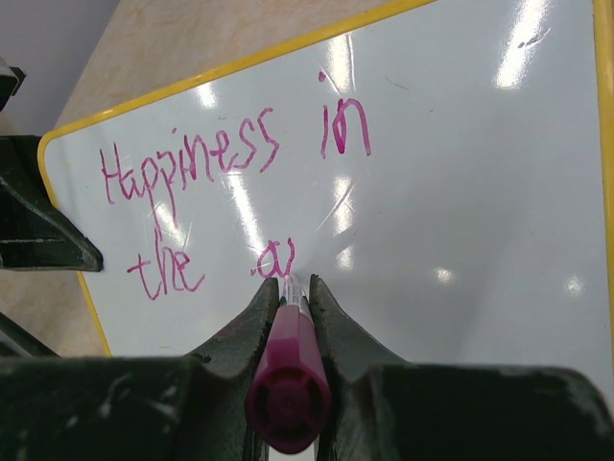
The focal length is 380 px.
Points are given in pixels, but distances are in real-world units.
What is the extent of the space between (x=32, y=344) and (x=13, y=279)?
129mm

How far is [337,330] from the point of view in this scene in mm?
92

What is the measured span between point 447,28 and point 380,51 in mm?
29

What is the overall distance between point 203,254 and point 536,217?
0.616ft

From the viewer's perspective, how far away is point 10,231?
0.286 metres

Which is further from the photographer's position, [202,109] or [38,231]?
[38,231]

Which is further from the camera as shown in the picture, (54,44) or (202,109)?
(54,44)

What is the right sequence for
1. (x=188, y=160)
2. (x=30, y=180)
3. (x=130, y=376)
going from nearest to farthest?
(x=130, y=376), (x=188, y=160), (x=30, y=180)

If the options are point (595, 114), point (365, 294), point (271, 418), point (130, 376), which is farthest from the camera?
point (365, 294)

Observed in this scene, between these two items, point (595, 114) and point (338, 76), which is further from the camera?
point (338, 76)

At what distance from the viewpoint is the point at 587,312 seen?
162 millimetres

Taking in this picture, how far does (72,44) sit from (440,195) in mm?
818

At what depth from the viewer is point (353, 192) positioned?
7.58 inches

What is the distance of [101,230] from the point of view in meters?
0.278

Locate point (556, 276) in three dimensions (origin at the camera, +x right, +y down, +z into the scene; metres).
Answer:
(0.110, 0.019, 0.163)

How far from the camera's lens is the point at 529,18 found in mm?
145

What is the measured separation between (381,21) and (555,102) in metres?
0.081

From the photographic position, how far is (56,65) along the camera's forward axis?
2.286 feet

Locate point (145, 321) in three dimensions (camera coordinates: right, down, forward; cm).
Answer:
(-12.4, 6.7, 28.6)

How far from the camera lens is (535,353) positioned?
17.5cm

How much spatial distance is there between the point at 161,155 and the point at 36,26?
0.660 metres

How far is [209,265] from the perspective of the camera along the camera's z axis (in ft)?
0.805

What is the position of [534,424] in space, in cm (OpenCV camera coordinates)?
(2.1, 1.8, 3.5)
